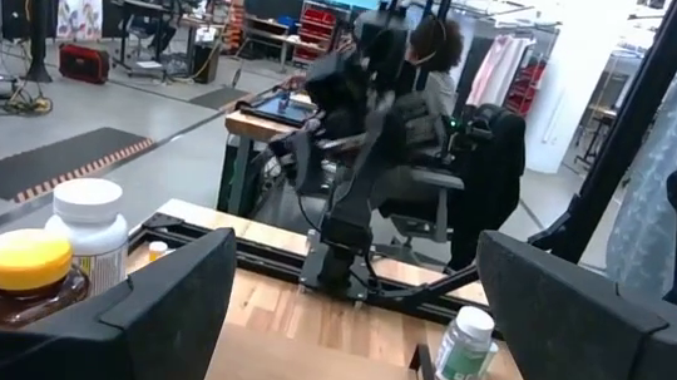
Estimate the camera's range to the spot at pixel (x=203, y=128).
~4.19 m
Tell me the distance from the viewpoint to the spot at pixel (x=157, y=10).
~5.10 m
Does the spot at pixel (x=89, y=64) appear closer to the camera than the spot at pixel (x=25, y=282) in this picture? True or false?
false
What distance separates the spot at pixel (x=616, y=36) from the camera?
~4.78 m
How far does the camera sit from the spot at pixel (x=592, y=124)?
~5.55 m
